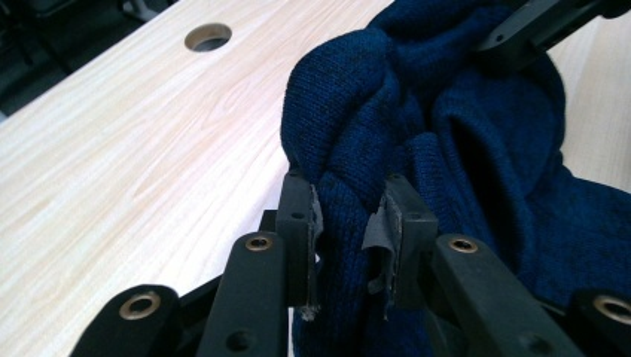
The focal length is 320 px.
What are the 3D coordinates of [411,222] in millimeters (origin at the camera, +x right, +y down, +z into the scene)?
(22, 10, 74)

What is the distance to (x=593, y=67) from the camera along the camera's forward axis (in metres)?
0.276

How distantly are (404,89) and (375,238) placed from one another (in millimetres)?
57

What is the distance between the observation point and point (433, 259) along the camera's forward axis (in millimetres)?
67

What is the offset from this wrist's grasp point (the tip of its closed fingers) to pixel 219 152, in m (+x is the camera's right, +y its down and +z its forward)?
(-0.085, -0.028, 0.140)

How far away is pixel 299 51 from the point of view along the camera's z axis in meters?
0.316

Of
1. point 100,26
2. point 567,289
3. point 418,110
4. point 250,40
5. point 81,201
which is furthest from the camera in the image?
point 100,26

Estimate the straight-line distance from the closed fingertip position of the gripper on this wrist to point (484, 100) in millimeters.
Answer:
76

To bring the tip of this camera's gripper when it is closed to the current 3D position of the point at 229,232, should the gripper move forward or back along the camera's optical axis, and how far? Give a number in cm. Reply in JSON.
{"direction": "forward", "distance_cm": 10.2}

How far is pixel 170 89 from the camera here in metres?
0.300

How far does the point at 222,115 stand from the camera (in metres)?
0.276

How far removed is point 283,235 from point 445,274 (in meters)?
0.035

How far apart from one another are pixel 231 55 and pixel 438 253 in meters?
0.310

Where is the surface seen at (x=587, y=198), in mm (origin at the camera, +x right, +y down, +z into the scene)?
(168, 12, 198)

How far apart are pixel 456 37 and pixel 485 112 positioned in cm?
3.4

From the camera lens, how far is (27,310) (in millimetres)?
198

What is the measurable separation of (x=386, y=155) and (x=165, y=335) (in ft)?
0.233

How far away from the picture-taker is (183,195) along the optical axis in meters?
0.235

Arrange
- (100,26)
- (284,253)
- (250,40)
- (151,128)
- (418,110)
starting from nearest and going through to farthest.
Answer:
(284,253) < (418,110) < (151,128) < (250,40) < (100,26)

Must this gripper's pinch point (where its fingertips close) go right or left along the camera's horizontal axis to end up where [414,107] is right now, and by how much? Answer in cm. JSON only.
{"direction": "right", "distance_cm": 2.6}

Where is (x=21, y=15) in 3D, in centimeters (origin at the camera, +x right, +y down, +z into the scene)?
(-80.9, -44.9, 88.6)

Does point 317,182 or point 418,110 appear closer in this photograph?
point 317,182

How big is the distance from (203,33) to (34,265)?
26.8 cm

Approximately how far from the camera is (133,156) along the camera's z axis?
10.19 inches

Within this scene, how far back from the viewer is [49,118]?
0.959ft

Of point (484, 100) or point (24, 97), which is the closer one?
point (484, 100)

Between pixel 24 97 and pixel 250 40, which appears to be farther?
pixel 24 97
